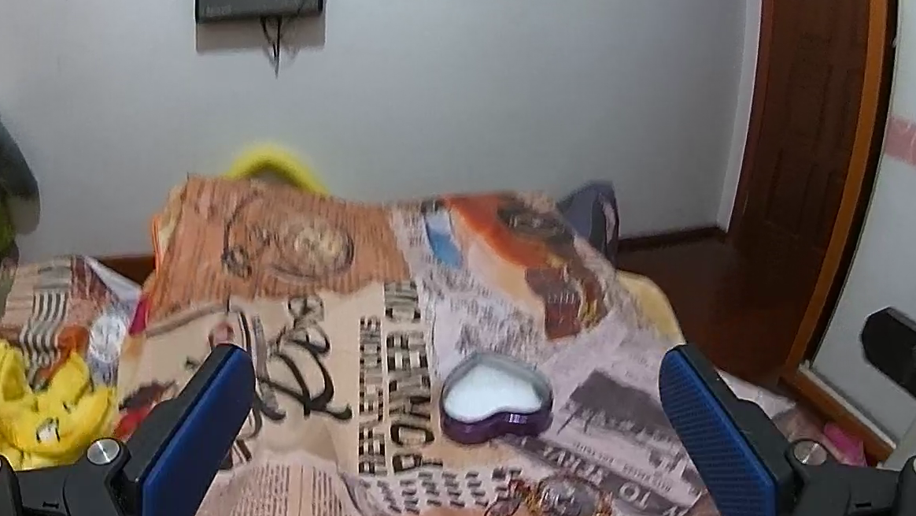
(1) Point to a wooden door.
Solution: (x=809, y=58)
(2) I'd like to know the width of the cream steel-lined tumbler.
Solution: No cream steel-lined tumbler visible
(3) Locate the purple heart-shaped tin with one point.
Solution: (x=496, y=404)
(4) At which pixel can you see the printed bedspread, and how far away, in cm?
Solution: (x=315, y=500), 28.4 cm
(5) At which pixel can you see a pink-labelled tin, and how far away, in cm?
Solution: Not in view
